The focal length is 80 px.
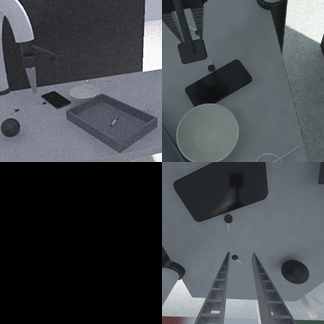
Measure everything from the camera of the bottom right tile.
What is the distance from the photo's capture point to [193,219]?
17.1cm

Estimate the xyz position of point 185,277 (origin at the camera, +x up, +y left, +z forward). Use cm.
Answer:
(-13.2, 22.4, 29.6)

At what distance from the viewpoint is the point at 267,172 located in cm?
13.6

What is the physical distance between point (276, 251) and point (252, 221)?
123mm

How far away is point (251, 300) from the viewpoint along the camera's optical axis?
2.294 meters

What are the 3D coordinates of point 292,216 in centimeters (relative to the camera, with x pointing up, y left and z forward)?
(5.8, -10.5, 18.5)

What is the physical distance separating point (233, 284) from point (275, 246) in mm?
244

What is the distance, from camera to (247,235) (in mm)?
206

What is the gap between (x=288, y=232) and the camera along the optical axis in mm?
209

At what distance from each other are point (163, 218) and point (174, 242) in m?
0.068

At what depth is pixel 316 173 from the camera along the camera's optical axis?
5.67 inches

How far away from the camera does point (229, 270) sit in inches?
11.23

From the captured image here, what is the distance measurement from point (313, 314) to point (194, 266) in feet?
6.730

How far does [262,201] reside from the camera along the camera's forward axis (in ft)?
0.530

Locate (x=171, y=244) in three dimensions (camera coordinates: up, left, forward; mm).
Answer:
(-4, 197, 204)

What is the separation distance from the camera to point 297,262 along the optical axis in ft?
0.770
